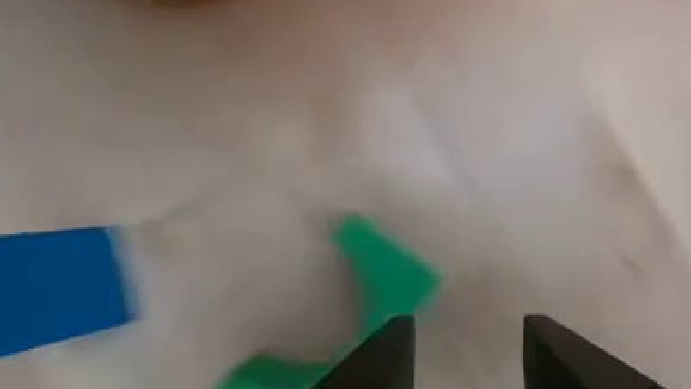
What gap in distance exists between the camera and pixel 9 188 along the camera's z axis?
183 mm

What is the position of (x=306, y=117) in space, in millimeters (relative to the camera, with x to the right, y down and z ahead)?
(-11, -23, 171)

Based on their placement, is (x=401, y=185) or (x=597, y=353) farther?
(x=401, y=185)

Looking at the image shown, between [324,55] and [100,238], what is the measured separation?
84 millimetres

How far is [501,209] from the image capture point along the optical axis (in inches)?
6.29

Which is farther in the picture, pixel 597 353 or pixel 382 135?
pixel 382 135

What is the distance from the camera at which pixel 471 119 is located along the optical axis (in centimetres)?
16.3

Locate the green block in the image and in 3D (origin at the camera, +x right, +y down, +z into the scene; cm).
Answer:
(394, 283), at (1.4, 2.5, 15.3)

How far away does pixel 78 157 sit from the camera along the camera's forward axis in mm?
180

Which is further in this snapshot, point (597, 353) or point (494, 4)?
point (494, 4)

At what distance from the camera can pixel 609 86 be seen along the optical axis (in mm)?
157

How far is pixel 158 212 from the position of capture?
175mm

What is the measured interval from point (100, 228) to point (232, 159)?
0.043 meters

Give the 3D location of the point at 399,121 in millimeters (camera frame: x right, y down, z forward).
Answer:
(17, -22, 166)

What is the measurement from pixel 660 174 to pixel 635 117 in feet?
0.060

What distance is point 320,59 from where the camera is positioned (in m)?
0.171

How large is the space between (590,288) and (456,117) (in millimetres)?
64

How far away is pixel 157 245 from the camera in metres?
0.175
